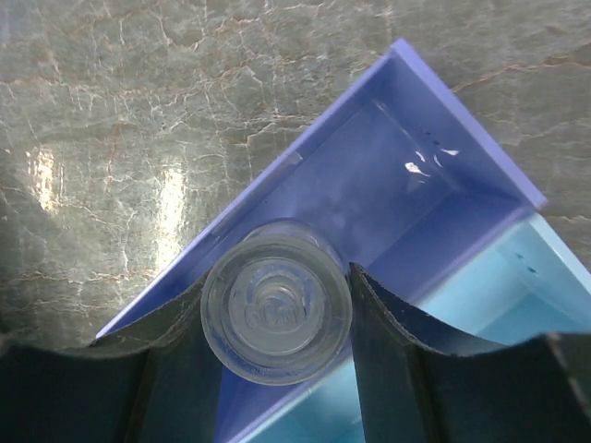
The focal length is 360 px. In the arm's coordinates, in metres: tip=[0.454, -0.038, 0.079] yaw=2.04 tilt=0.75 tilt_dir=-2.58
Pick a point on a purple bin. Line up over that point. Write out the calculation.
Purple bin: at (374, 198)
Going straight down, the gripper lands at: (289, 272)
Error right in the picture ≈ 0.042 m
Error up in the picture ≈ 0.027 m
Picture right, in the arm's axes = (cos(yaw), sin(yaw)) = (cos(2.04), sin(2.04)) = (-0.452, 0.892)
Picture up, in the arm's axes = (-sin(yaw), cos(yaw)) = (-0.892, -0.452)
Move = error right * picture right + error up * picture up = 0.042 * (-0.452, 0.892) + 0.027 * (-0.892, -0.452) = (-0.043, 0.025) m
Target = tip + move = (0.454, -0.038) + (-0.043, 0.025) = (0.411, -0.013) m
Length of the move = sqrt((-0.043)^2 + 0.025^2) = 0.050 m
Lined up already (within 0.02 m)? 0.050 >= 0.02, so no
